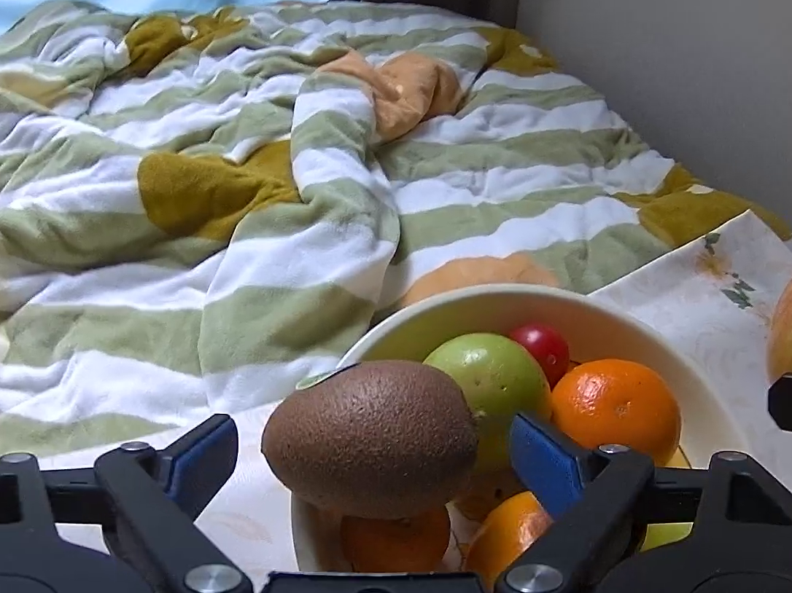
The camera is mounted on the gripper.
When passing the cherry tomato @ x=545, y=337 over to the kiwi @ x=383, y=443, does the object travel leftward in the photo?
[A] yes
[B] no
A
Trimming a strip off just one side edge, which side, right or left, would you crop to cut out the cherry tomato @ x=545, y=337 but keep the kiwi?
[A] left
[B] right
B
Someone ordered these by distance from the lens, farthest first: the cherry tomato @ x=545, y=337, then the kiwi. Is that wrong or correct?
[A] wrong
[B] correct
B
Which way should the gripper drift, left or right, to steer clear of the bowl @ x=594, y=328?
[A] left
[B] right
A
